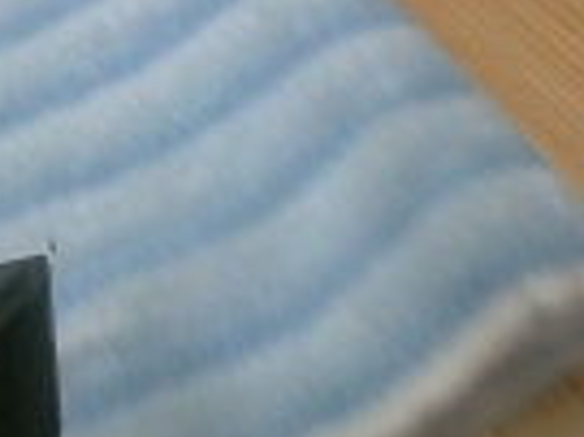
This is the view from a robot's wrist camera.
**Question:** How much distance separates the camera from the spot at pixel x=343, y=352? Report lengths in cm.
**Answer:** 14.8

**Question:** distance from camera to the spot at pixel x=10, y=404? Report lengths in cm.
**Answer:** 8.6

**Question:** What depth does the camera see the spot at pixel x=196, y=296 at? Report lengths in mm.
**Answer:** 157

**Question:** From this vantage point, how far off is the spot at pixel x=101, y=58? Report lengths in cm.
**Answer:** 18.6

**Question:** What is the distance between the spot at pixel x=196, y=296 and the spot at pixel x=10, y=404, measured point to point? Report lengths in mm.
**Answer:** 72

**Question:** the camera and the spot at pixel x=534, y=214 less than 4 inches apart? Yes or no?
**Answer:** No

